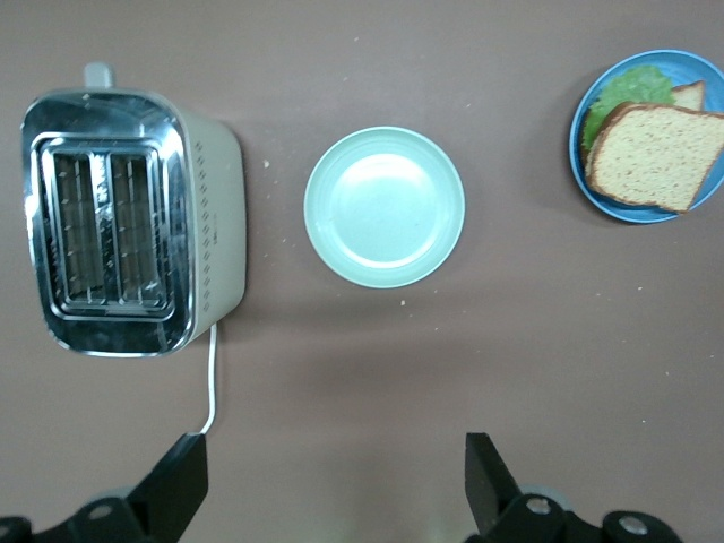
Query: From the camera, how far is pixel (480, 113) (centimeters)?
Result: 54.3 centimeters.
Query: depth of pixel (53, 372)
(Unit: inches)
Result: 24.6 inches.
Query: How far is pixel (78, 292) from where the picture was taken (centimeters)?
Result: 41.3 centimeters.
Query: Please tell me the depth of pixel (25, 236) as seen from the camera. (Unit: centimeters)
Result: 59.2 centimeters.
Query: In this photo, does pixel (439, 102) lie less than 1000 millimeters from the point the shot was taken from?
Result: Yep.
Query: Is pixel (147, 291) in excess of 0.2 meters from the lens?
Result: Yep.
